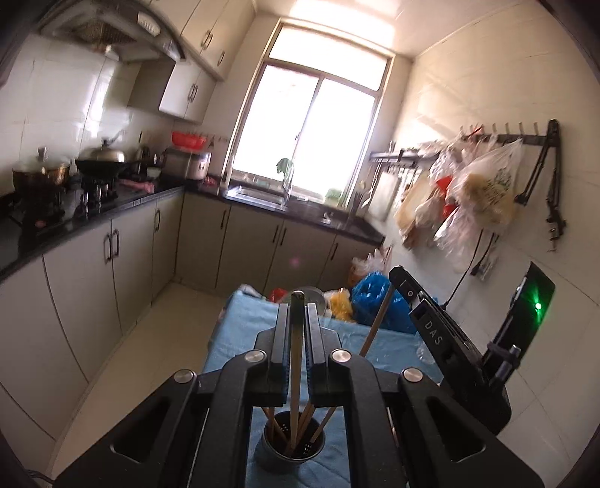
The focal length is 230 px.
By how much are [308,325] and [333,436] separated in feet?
1.233

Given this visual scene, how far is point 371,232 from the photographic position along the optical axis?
1.698 meters

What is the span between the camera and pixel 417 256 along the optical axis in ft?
3.658

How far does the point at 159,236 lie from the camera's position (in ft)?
4.018

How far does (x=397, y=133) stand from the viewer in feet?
5.444

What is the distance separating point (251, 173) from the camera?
6.578 ft

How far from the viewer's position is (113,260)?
0.785m

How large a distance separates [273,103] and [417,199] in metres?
1.533

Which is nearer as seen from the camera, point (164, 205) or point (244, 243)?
point (164, 205)

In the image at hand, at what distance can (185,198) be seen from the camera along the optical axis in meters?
1.424

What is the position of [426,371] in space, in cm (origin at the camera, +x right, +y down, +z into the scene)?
(39.0, 36.2, 54.8)

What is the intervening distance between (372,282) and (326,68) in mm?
1967

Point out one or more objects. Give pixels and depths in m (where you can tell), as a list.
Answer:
- wooden chopstick (296, 360)
- blue-clothed table (240, 330): 0.510 m
- metal holder cup (293, 447)

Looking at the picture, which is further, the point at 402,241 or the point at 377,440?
the point at 402,241

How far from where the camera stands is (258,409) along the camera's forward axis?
0.334 m

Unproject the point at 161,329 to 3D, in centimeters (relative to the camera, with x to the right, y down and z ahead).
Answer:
(-84.3, 48.4, 118.6)

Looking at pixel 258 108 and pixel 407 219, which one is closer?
pixel 407 219

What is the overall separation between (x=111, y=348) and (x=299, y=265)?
4.370 ft
